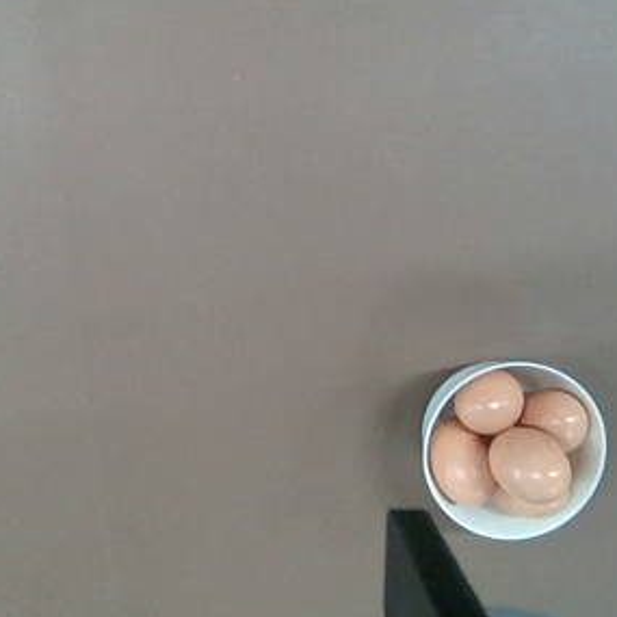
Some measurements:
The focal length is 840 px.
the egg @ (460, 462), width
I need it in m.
0.036 m
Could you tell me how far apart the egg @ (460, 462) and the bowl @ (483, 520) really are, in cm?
4.3 cm
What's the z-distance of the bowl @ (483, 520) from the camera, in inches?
21.2 in
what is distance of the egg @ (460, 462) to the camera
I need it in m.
0.534 m
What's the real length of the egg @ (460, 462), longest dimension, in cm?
5.4 cm
